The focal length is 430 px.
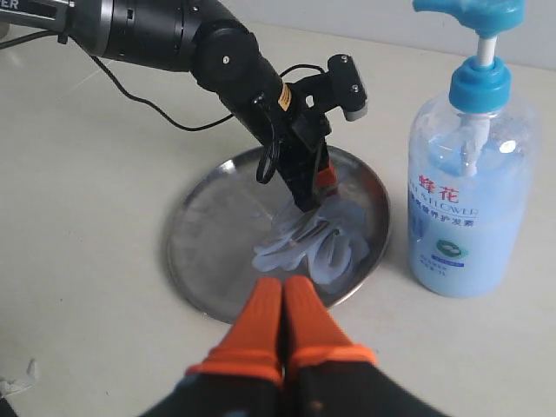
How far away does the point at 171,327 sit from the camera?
44.4cm

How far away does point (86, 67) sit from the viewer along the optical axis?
34.52 inches

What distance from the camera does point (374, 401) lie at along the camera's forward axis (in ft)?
0.209

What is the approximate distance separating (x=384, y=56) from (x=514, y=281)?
0.419 metres

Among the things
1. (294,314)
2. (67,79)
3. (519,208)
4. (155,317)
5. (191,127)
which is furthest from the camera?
(67,79)

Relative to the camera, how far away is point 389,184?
507mm

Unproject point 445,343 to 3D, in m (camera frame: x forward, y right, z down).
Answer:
(0.373, 0.145, 0.131)

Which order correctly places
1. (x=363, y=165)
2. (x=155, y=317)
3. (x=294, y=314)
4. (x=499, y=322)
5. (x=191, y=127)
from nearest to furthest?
(x=294, y=314) → (x=499, y=322) → (x=155, y=317) → (x=363, y=165) → (x=191, y=127)

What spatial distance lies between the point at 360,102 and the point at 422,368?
0.236m

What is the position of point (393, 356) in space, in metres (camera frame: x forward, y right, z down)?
(0.375, 0.101, 0.143)

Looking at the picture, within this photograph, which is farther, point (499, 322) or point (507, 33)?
point (507, 33)

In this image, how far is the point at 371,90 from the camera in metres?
0.634

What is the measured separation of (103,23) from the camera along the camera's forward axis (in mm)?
316

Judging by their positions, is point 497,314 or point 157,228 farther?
point 157,228

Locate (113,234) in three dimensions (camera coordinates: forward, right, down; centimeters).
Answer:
(55.1, -20.9, 5.4)

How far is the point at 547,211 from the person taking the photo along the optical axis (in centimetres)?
43.6

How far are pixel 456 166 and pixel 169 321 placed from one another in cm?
32.1

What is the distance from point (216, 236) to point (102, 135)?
1.070 feet

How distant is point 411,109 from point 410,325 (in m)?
0.312

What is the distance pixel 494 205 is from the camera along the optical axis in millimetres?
300

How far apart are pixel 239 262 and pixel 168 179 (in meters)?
0.189

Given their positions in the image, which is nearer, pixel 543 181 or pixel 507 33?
pixel 543 181

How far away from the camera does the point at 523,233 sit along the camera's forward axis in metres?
0.426
